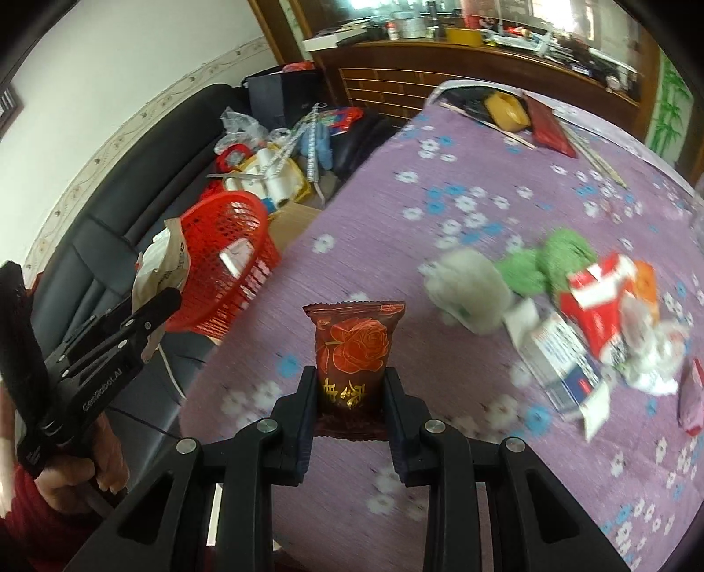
The estimated depth of pixel column 230, row 341 from the camera is 0.262 m.
From where the picture was taken, pixel column 364, row 186 is about 0.316 m away.
When pixel column 237, row 404 and pixel column 227, row 124 are compared by camera distance, the farther is pixel column 227, row 124.
The image puts pixel column 362, row 334 at a depth of 0.108 m.
Measured from the camera, pixel column 351, row 357 sits behind pixel column 449, row 469 by 0.048 m.
Pixel column 237, row 404 and pixel column 351, row 357 are 0.173 m apart.
